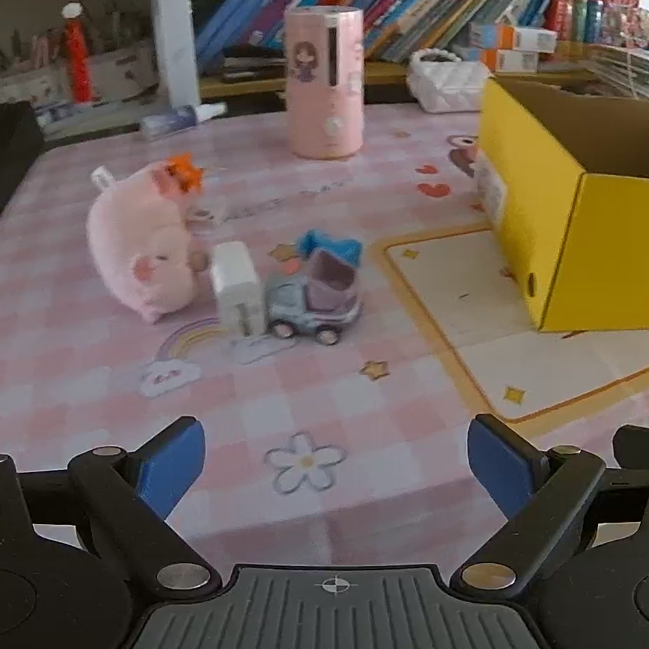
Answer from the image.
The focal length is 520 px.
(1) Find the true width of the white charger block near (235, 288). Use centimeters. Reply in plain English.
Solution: The true width of the white charger block near (235, 288) is 3.1 centimeters.
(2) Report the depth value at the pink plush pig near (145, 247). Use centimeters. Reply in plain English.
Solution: The estimated depth of the pink plush pig near (145, 247) from the camera is 31.8 centimeters.
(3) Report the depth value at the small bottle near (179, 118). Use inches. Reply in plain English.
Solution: In this image, the depth of the small bottle near (179, 118) is roughly 24.3 inches.
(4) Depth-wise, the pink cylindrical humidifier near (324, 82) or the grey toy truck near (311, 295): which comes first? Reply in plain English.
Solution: For the pink cylindrical humidifier near (324, 82) versus the grey toy truck near (311, 295), closer to the camera is the grey toy truck.
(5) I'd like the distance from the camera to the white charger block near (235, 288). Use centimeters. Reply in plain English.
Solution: Relative to the camera, the white charger block near (235, 288) sits at a depth of 30.3 centimeters.
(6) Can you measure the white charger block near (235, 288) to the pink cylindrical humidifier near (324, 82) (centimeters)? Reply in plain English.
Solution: As the crow flies, the white charger block near (235, 288) to the pink cylindrical humidifier near (324, 82) is 28.9 centimeters.
